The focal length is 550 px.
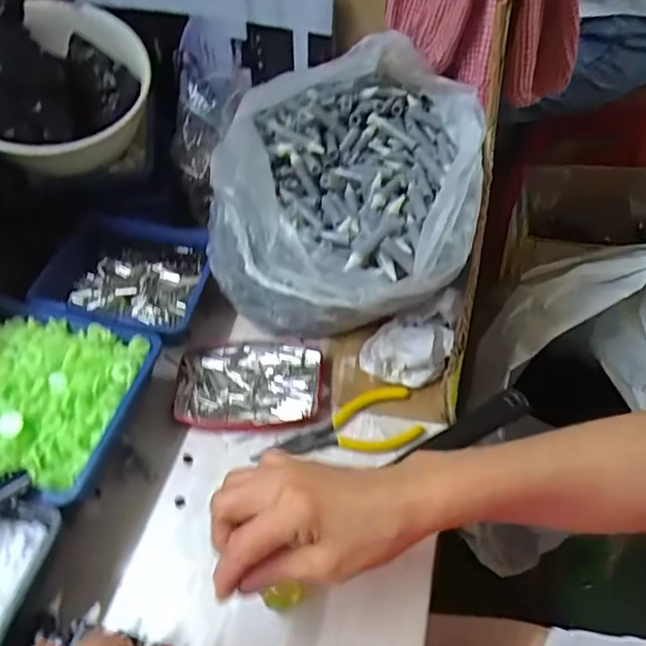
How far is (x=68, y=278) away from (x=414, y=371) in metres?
0.33

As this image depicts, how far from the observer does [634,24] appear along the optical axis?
944 mm

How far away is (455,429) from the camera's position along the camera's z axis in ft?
1.34

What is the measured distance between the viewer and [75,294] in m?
0.50

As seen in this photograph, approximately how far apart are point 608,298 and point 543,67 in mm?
250

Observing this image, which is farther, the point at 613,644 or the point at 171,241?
the point at 171,241

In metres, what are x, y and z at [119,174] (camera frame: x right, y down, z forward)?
(-0.184, -0.134, 0.494)

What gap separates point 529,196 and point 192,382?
86.8cm

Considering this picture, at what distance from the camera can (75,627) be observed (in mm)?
321

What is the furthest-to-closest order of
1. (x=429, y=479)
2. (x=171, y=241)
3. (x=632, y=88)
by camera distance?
(x=632, y=88)
(x=171, y=241)
(x=429, y=479)

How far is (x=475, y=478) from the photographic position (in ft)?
0.98

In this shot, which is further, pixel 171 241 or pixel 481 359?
pixel 481 359

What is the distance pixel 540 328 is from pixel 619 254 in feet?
0.41

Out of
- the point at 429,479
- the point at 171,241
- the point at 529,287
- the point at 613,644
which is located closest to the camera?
the point at 429,479

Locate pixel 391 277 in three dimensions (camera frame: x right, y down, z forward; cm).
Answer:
(4.8, -3.2, 38.6)

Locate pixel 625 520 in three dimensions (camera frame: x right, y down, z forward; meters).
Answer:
(0.178, 0.116, 0.323)

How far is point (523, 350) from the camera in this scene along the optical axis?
58.0 centimetres

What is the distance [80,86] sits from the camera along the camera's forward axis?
0.48m

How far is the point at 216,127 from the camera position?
512 mm

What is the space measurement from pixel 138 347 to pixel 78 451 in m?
0.09

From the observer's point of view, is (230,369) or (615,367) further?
(615,367)

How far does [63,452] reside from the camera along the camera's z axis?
381 millimetres

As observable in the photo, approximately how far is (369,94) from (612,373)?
43.7 cm
